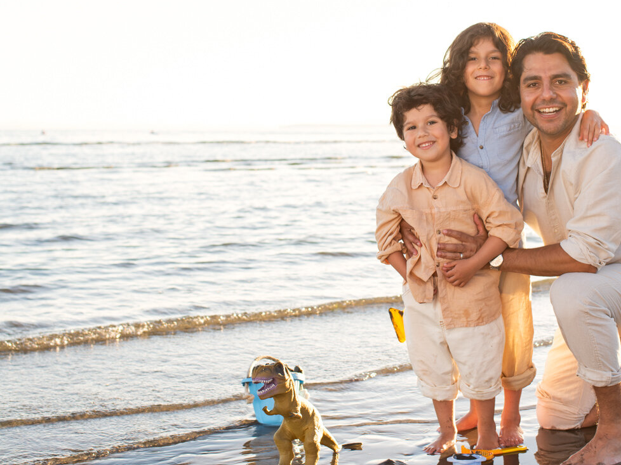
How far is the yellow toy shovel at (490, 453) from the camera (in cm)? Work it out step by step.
Endpoints: (460, 452), (527, 450)
Actual span: about 34.5 cm
Span in the image = sqrt((527 - 460)^2 + (452 - 450)^2) = 67 px
Focal length: about 730 px
Distance from the camera = focal length * actual span / span in the image = 730 * 34.5 / 67 = 375.9 cm
